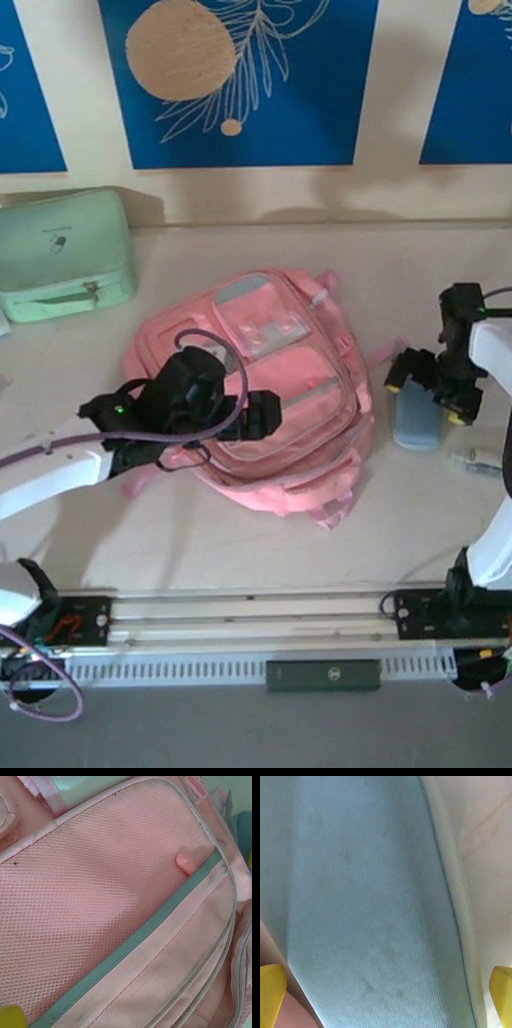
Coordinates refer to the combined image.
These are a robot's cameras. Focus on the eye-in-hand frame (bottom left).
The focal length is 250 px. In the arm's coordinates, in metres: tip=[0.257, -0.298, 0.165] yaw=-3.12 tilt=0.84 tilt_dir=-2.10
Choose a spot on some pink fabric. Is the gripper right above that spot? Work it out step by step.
Pink fabric: at (88, 896)
Where the gripper would land: (90, 1005)
Offset right in the picture ≈ -0.005 m
Offset up in the picture ≈ 0.070 m
Picture right, in the arm's axes = (cos(yaw), sin(yaw)) = (cos(-3.12), sin(-3.12)) = (-1.000, -0.022)
Picture up, in the arm's axes = (-sin(yaw), cos(yaw)) = (0.022, -1.000)
Move = offset right * picture right + offset up * picture up = -0.005 * (-1.000, -0.022) + 0.070 * (0.022, -1.000) = (0.007, -0.070) m
Target = tip + move = (0.257, -0.298) + (0.007, -0.070) = (0.264, -0.368) m
Length of the move = sqrt(0.007^2 + (-0.070)^2) = 0.070 m
Lined up (within 0.02 m)? 0.070 >= 0.02, so no
